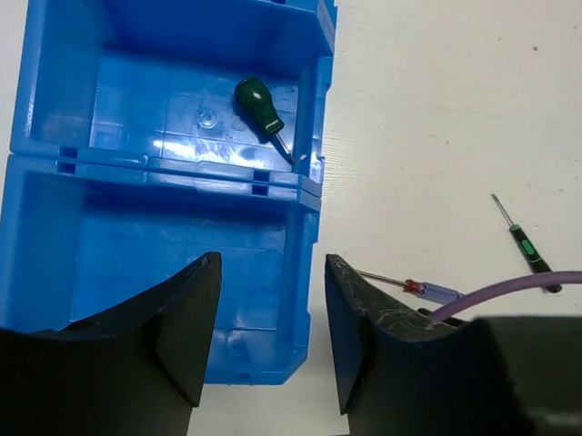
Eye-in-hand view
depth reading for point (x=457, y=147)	43.5 cm
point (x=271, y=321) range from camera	38.0 cm
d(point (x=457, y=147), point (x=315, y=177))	21.2 cm
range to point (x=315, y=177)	34.0 cm
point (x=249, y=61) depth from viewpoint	37.2 cm
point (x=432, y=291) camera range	41.6 cm
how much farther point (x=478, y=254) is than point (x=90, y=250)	9.1 cm
